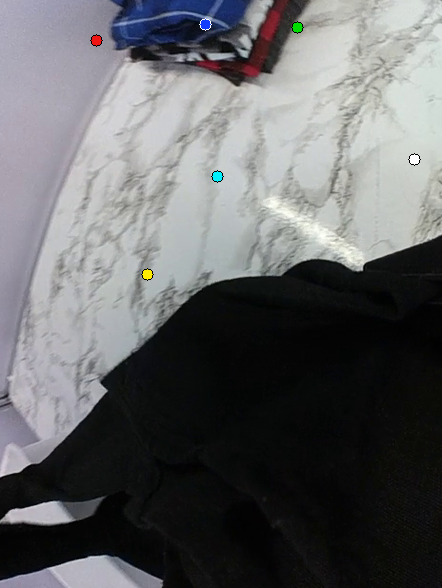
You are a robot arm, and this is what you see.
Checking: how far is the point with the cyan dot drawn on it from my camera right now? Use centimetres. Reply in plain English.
The depth is 37.3 cm.
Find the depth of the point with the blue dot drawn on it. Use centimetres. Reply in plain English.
Somewhere near 21.8 cm.
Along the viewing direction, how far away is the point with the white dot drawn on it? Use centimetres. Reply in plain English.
Close to 27.6 cm.
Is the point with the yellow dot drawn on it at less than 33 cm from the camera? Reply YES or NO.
NO
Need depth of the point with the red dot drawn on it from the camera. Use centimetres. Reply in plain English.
About 38.3 cm from the camera.
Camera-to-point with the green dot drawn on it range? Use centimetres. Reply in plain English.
30.6 cm, roughly.
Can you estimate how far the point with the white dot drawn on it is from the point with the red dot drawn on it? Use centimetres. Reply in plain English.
It's about 48.3 cm.
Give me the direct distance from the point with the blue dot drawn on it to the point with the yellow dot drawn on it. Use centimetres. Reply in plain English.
Roughly 31.0 cm.
